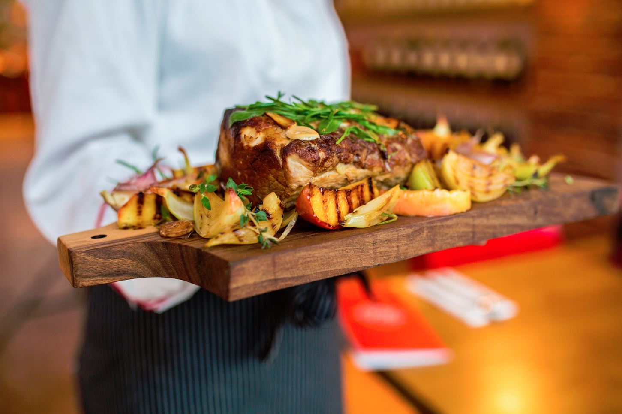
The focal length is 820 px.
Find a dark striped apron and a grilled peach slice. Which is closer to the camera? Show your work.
Dark striped apron: pixel (212, 355), depth ≈ 99.5 cm
Grilled peach slice: pixel (333, 202), depth ≈ 70.9 cm
Depths: 70.9 < 99.5
Closer to the camera: grilled peach slice
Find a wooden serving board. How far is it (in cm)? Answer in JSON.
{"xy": [319, 245], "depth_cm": 67.3}
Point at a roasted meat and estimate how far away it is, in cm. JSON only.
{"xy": [310, 156], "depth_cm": 72.8}
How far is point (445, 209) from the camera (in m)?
0.763
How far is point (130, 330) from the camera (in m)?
0.995
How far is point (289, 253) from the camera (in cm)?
65.6
